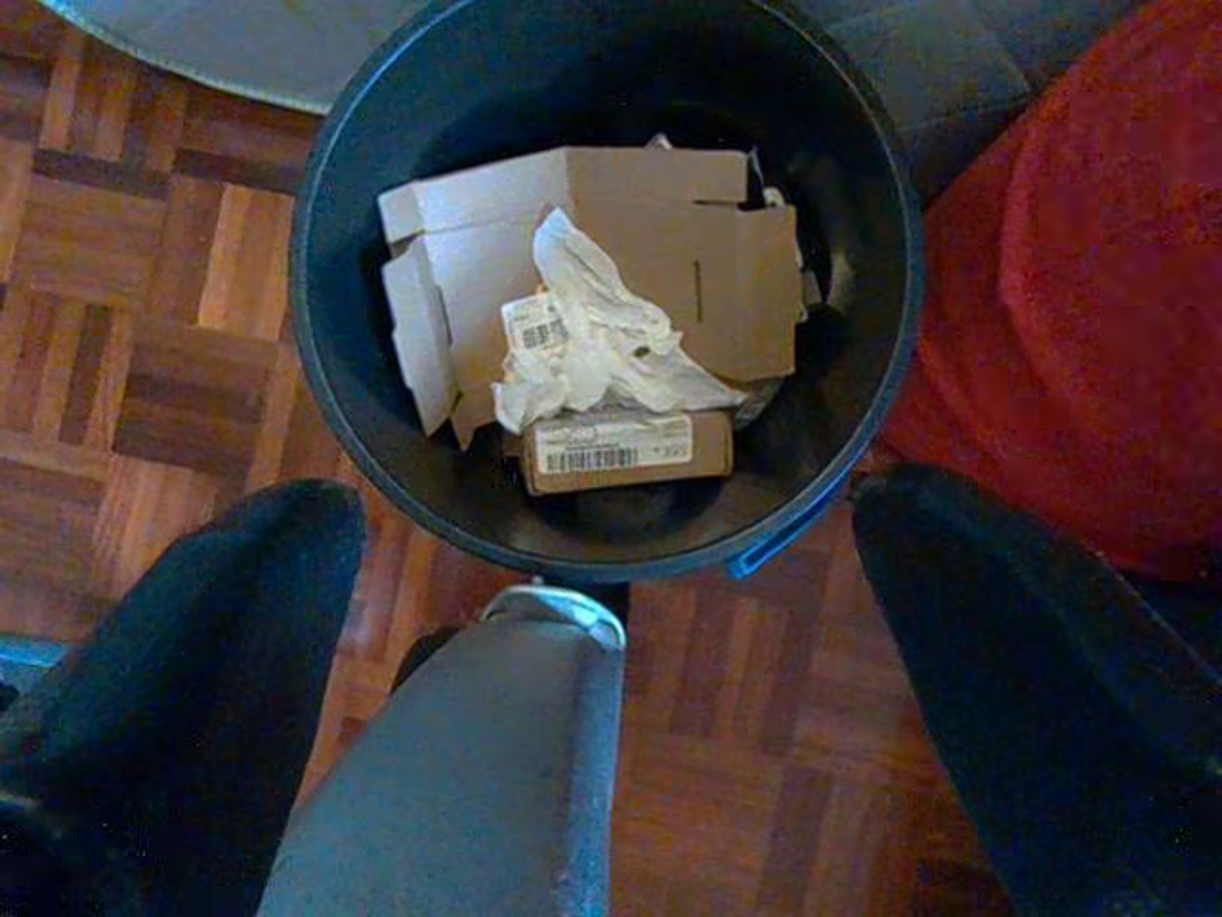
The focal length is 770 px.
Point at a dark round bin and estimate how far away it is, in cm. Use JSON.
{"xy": [485, 81], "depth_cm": 41.0}
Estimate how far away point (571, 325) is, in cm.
42.5
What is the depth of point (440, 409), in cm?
42.3
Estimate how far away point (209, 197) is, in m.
0.634
